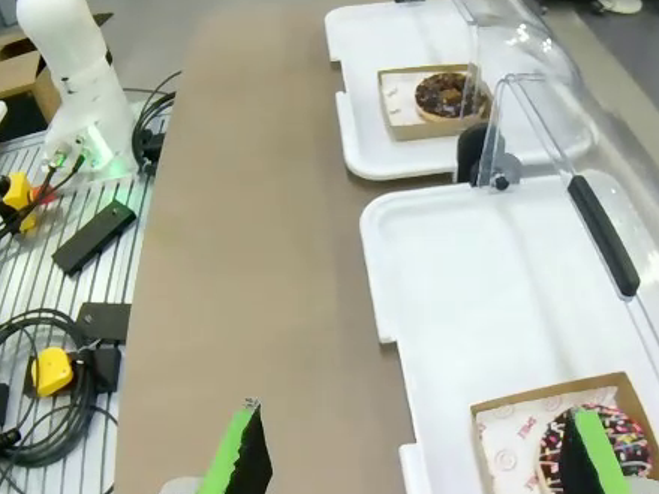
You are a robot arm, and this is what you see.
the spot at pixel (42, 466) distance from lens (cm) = 59.1
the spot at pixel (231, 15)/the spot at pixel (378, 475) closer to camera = spot at pixel (378, 475)
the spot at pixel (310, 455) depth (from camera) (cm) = 43.4
